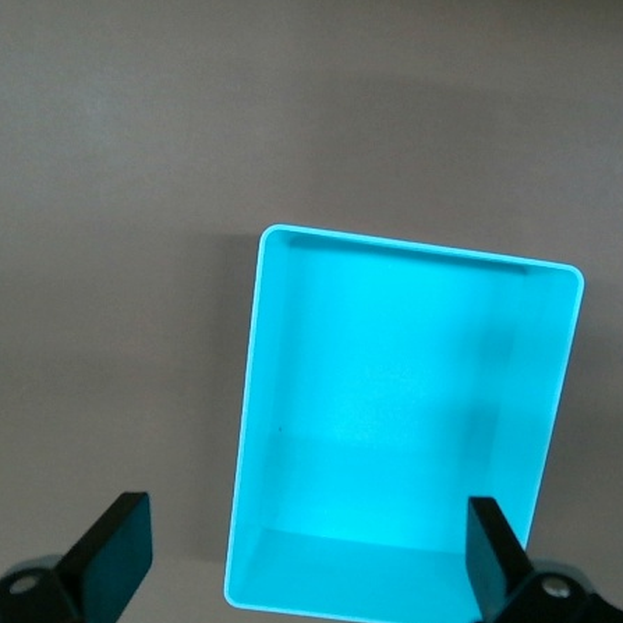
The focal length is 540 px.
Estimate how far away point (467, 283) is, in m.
0.485
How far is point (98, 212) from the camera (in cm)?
48.3
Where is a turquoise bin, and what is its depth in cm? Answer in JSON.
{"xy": [406, 361], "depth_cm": 49.6}
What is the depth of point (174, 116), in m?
0.469
